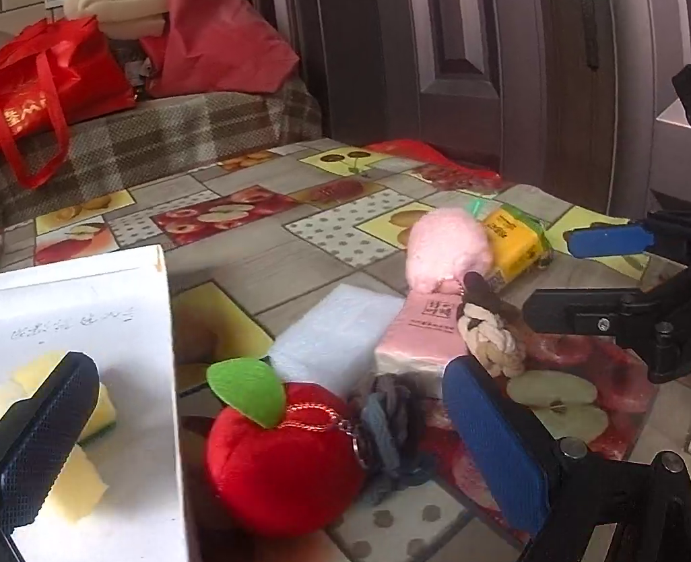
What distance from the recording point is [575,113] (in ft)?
1.70

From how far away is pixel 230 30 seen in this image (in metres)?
0.68

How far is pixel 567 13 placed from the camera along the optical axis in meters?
0.45

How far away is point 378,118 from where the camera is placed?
0.98 metres

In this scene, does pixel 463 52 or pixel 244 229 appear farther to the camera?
pixel 463 52

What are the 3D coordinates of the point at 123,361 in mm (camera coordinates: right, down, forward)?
(-146, 57, 246)

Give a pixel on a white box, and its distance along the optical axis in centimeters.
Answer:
[133, 560], 12.8 centimeters

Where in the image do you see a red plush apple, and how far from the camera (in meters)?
[283,459], 0.139 meters

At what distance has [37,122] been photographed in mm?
515

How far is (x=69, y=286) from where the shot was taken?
0.29 meters

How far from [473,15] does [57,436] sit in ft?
2.98

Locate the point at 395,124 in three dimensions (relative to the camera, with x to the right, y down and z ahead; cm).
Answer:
(13.4, -38.4, 98.0)

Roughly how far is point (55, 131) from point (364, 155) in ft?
1.71

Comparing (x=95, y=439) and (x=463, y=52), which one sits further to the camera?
(x=463, y=52)

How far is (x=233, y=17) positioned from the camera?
2.258ft

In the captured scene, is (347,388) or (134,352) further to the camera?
(134,352)

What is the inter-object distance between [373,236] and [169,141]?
51.1cm

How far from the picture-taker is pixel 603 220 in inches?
16.34

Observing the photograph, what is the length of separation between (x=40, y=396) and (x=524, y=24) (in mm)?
827
